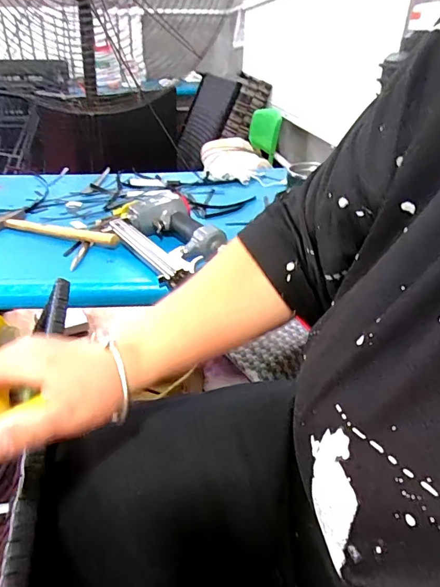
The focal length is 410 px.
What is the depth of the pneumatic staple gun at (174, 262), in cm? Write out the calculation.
Opposite edges: (126, 203), (197, 269)
Physical size ≈ 16.5 cm
Apparent size = √((197 - 126)² + (269 - 203)²) = 97 px
Distance from the camera = focal length · physical size / apparent size = 410 · 16.5 / 97 = 69.7 cm
